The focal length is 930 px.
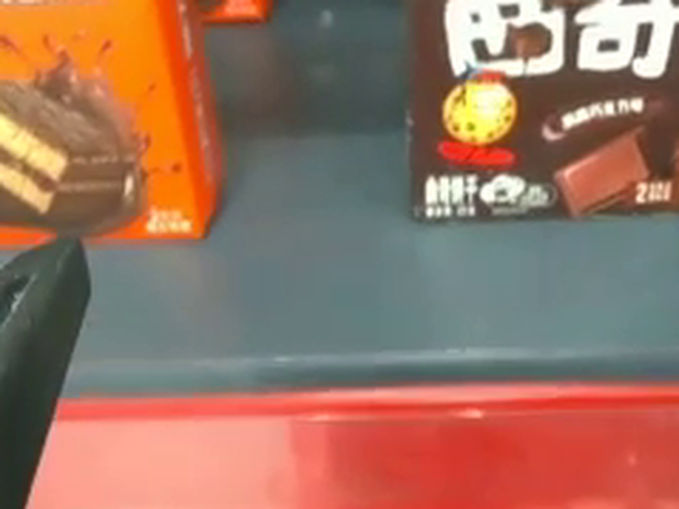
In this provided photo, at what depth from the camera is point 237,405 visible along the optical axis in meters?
0.247

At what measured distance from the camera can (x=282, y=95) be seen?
1.268 ft

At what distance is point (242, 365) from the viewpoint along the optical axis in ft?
0.832

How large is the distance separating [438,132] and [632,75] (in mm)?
58

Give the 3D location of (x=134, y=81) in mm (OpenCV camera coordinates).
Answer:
(-59, -50, 277)

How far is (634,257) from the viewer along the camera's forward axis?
0.278m

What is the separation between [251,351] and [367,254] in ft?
0.175

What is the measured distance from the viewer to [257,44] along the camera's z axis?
1.427 feet

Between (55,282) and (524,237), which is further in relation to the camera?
(524,237)

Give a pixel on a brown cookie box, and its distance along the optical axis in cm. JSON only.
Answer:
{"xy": [583, 4], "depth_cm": 25.6}

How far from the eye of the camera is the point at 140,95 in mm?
280

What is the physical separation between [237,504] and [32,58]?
141 mm

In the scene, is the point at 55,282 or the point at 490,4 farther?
the point at 490,4

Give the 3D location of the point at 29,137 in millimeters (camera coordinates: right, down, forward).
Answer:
(-94, -35, 290)

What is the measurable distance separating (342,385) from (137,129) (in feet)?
0.331

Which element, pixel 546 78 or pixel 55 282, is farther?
pixel 546 78

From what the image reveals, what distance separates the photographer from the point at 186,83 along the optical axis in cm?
28.4

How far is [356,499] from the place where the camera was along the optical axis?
0.829 ft
